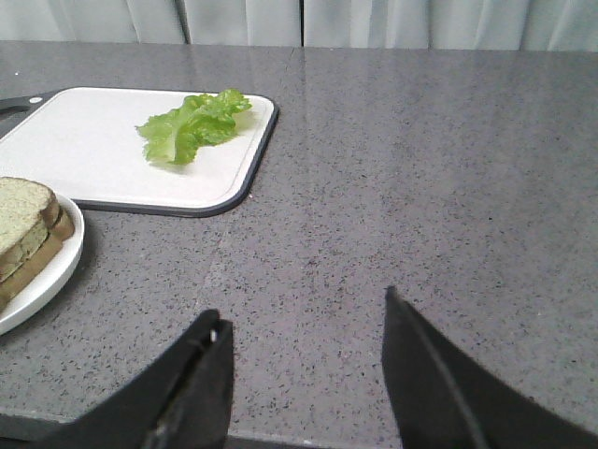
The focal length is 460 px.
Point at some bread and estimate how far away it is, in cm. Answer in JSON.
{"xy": [35, 224], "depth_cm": 36.9}
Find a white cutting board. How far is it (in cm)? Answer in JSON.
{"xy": [78, 145], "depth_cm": 52.6}
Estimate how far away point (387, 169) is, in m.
0.483
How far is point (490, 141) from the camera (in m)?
0.517
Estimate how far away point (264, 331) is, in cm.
33.2
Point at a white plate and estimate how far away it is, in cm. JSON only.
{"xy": [42, 289], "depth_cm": 35.8}
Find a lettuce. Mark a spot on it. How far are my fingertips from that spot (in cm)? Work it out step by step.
Where the fingertips would meet: pixel (307, 340), depth ≈ 11.7 cm
Lettuce: pixel (202, 122), depth ≈ 52.5 cm
Ahead = object depth − fingertip depth = 52.5 − 11.7 = 40.8 cm
Right of the fingertips ≈ -11.0 cm
Down from the fingertips ≈ -13.6 cm
Straight-line distance = √(ahead² + right² + down²) = √(40.8² + (-11.0)² + (-13.6)²) = 44.4 cm
